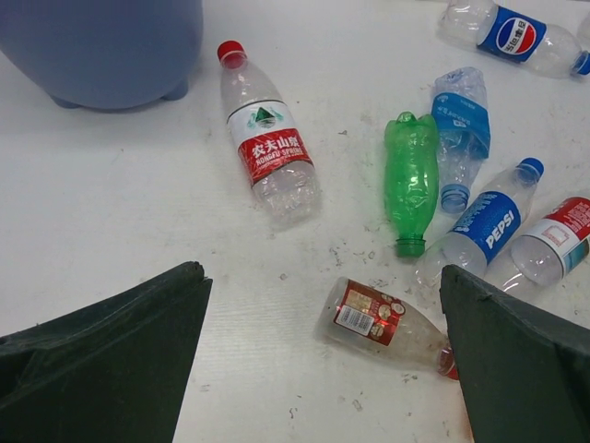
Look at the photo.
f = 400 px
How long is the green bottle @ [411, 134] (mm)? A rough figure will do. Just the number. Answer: 156
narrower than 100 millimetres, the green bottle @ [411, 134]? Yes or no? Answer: yes
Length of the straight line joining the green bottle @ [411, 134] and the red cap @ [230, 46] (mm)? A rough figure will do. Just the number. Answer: 235
